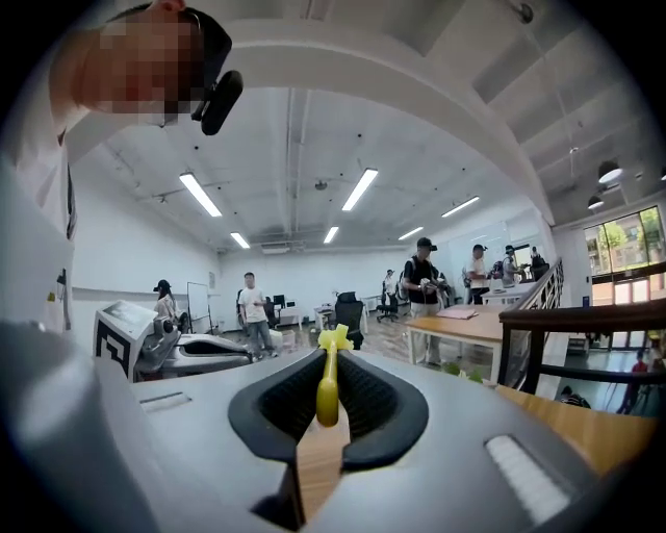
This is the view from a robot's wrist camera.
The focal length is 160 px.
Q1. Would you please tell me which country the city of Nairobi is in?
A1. Kenya

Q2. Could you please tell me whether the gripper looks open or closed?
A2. Partly open

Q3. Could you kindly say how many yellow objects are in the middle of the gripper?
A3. One

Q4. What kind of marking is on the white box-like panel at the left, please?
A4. A black-and-white blocky square marker

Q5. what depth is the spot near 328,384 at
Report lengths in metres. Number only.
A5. 0.07

